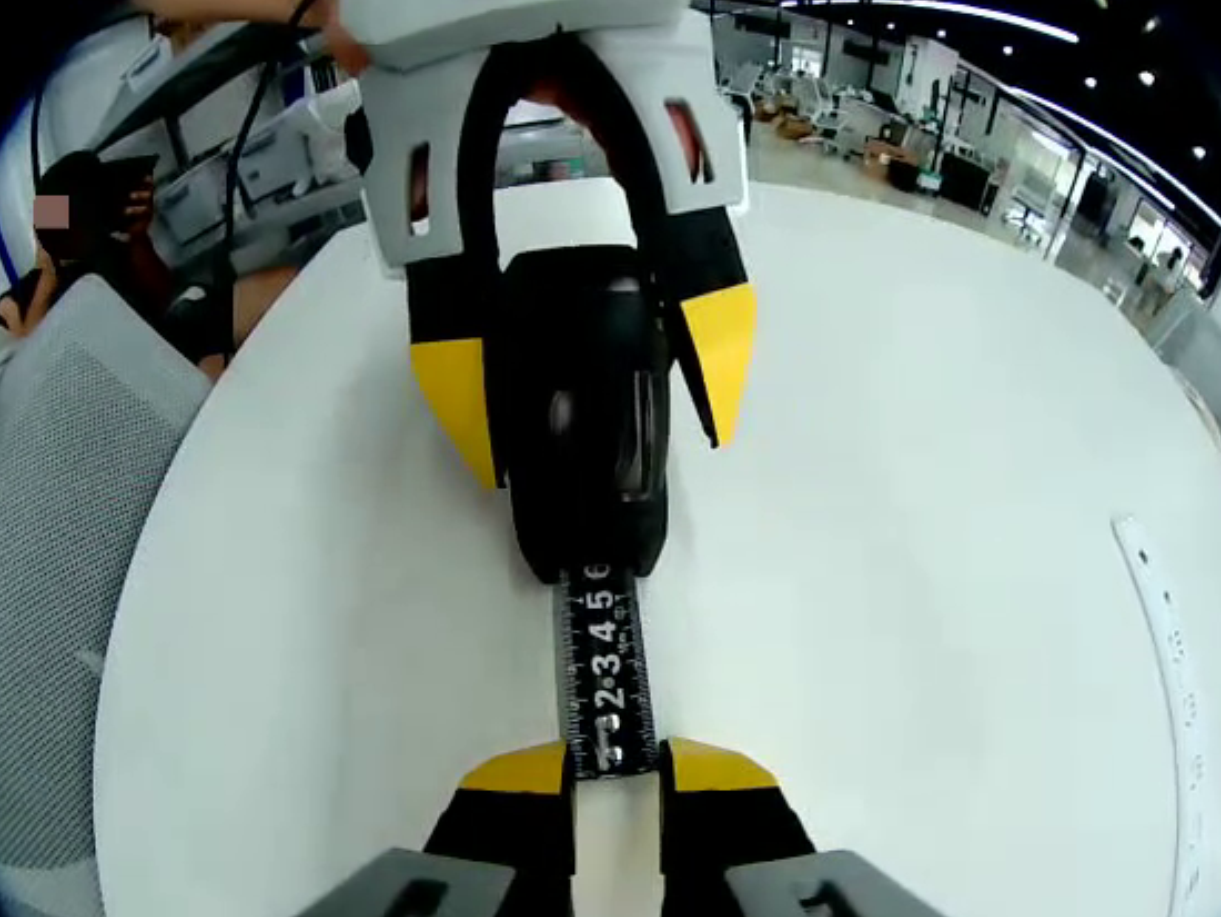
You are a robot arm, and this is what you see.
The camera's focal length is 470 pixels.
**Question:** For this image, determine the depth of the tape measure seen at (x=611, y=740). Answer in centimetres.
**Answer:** 11.3 centimetres or so.

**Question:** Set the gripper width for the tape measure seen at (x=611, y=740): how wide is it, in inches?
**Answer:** About 0.9 inches.

